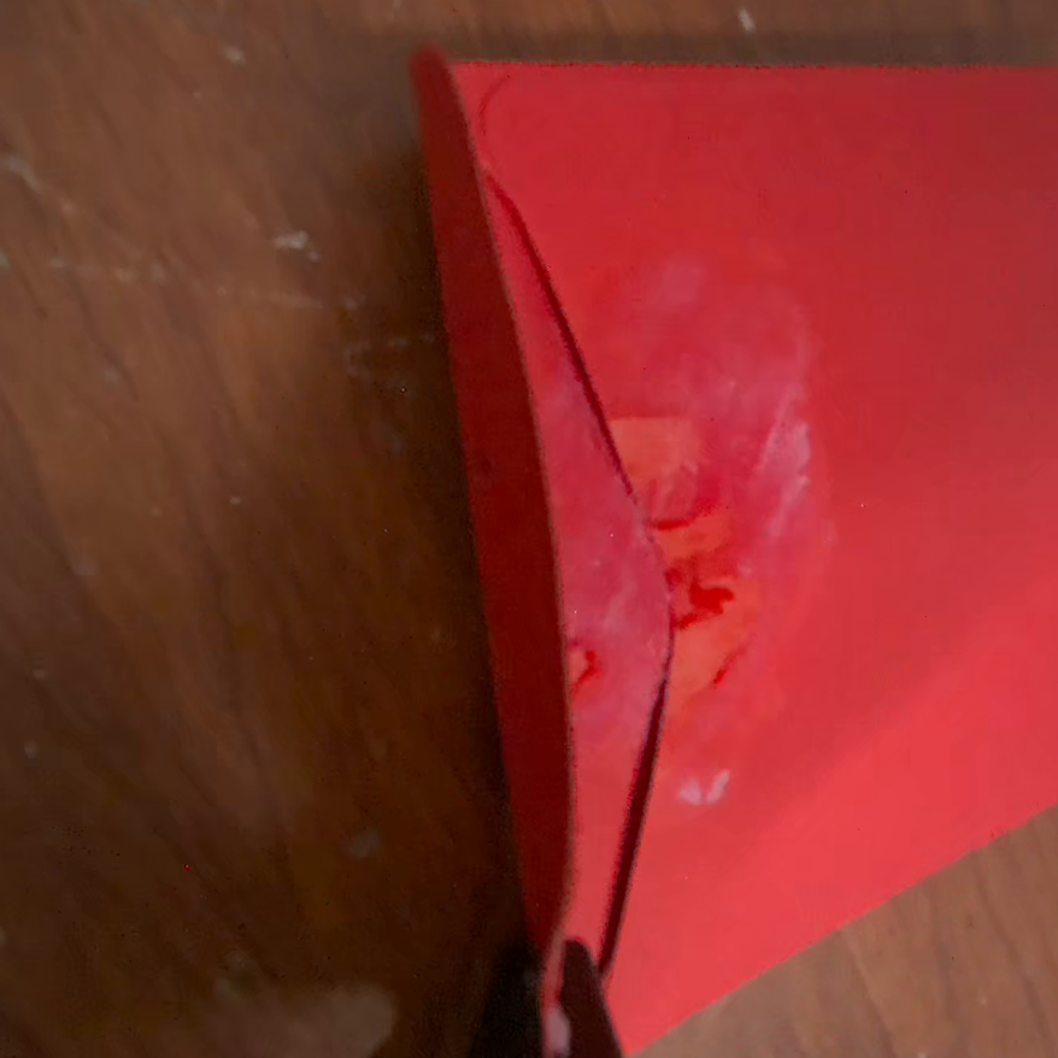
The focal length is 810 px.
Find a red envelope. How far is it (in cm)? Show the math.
Location: (785, 274)
Edges: (752, 977), (773, 68)
Span in the image = √((773 − 752)² + (977 − 68)²) = 909 px
Real span ≈ 10.9 cm
Distance = focal length × real span / span in the image = 810 × 10.9 / 909 = 9.7 cm
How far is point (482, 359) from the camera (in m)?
0.082
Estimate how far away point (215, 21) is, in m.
0.080
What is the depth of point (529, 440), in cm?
8.0
